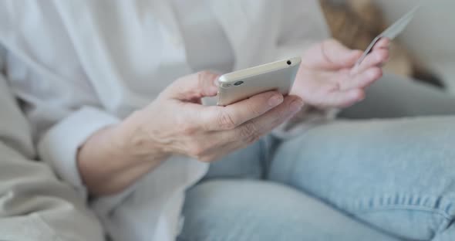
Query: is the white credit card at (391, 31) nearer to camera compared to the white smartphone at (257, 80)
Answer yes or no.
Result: no
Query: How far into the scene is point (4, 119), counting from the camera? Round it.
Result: about 53 cm
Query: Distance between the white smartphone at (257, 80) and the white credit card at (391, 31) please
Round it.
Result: about 15 cm
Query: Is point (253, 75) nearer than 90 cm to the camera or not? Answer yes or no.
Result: yes
